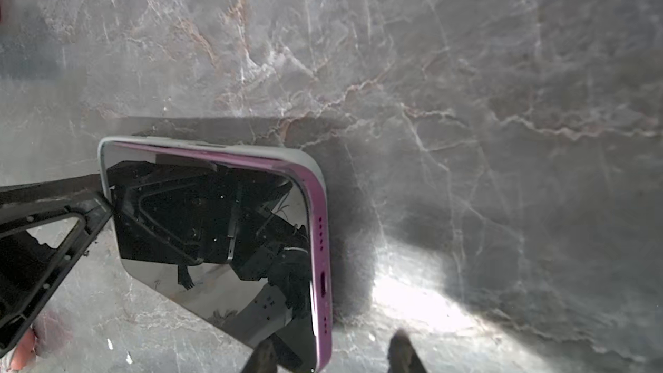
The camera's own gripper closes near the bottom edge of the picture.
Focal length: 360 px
Forward gap along the gripper's pointing direction between gripper tips and the phone? (in inches) A rough figure will do. Answer in a sentence. Answer: The phone lies ahead of the gripper tips, along the gripper axis, by 2 inches.
Which way is the phone, left or right of the gripper jaws? Answer in a sentence. Answer: In the photo, the phone is found to the left of the gripper.
